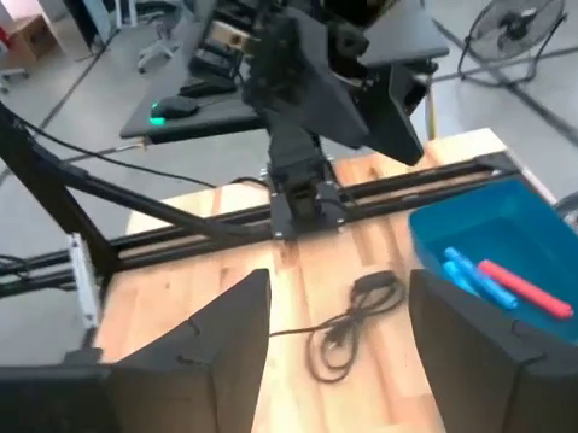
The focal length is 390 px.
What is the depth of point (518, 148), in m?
2.121
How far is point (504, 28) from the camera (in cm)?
247.7
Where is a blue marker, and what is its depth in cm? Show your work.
Position in the image: (497, 293)
Opposite edges: (445, 251), (515, 307)
Apparent size = sqrt((515 - 445)**2 + (307 - 251)**2) = 90 px
True size ~ 11.8 cm
Depth = focal length * true size / apparent size = 390 * 11.8 / 90 = 51.1 cm
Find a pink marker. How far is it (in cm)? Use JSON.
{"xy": [548, 303], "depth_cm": 50.1}
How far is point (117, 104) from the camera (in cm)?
340.6
